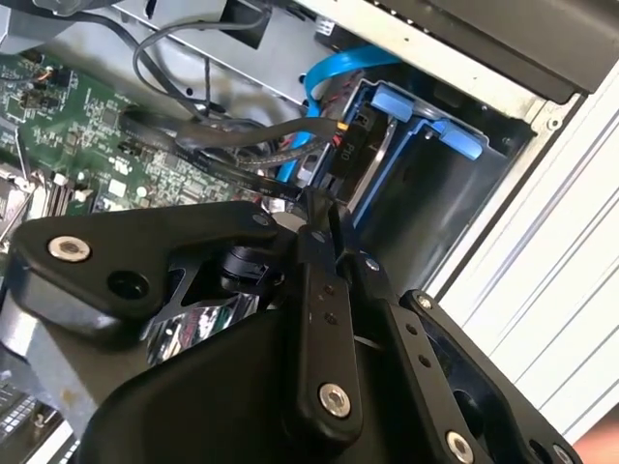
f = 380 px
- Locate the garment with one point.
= Garment not found
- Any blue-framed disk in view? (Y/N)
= Y
